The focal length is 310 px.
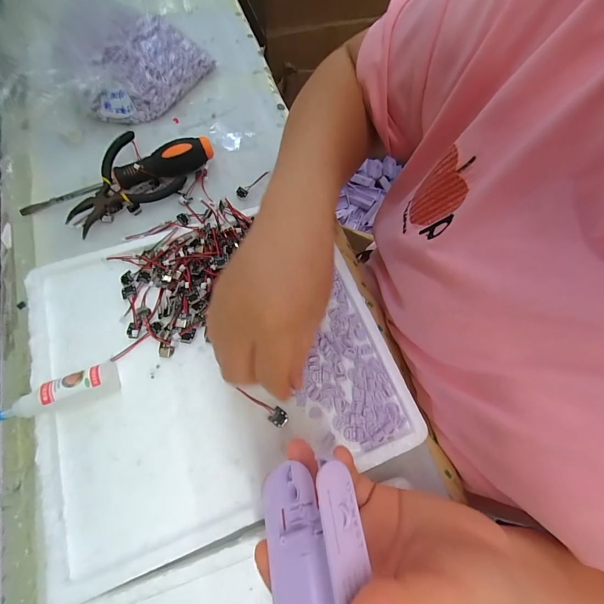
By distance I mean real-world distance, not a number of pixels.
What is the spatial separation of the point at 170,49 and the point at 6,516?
1.547ft

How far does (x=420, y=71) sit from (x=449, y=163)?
0.275ft

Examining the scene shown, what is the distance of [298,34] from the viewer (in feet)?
2.942

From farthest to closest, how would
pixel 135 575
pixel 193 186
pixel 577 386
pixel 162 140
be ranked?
pixel 162 140
pixel 193 186
pixel 135 575
pixel 577 386

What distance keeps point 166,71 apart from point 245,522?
457 mm

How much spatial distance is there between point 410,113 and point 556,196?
5.39 inches

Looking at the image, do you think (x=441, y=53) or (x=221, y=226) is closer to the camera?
(x=441, y=53)

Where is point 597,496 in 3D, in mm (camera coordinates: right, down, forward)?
(136, 90, 143)

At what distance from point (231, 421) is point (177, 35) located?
1.425ft

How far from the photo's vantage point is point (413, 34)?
0.220 metres

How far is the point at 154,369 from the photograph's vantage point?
0.255m

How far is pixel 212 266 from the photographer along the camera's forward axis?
0.903 feet

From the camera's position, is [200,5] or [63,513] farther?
[200,5]

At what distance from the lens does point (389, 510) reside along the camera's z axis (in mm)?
188

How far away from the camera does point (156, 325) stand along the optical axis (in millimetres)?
264

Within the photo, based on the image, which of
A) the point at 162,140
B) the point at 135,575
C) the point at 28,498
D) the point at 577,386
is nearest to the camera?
the point at 577,386

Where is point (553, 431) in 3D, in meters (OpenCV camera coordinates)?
(0.123, 0.064, 0.152)

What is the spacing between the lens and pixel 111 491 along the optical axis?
8.71 inches

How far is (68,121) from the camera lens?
0.339 meters

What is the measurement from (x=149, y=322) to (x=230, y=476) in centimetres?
14.1

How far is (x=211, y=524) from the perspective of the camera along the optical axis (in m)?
0.212

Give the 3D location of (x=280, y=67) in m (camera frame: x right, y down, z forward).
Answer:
(-0.068, -0.754, 0.996)

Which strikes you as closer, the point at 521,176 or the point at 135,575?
the point at 521,176
